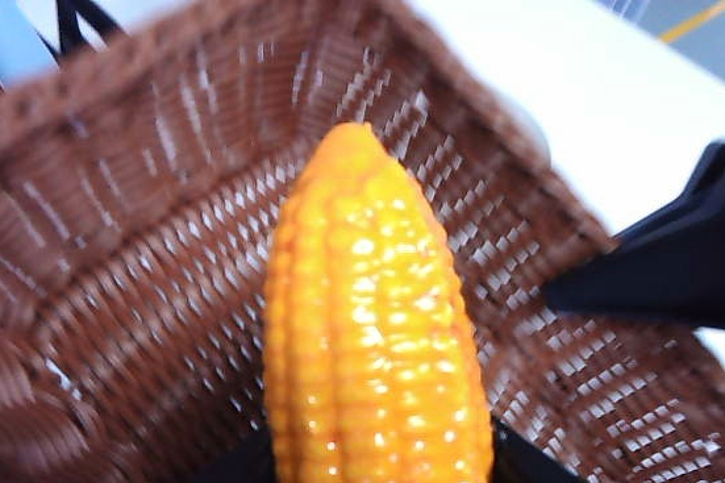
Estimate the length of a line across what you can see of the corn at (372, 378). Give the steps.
Physical span ≈ 4.1 cm
Opposite edges: (265, 383), (480, 374)
Span in pixels = sqrt((480 - 265)^2 + (383 - 374)^2) = 215 px
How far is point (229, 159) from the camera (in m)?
0.25
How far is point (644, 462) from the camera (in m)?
0.26
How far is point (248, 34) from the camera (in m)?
0.21
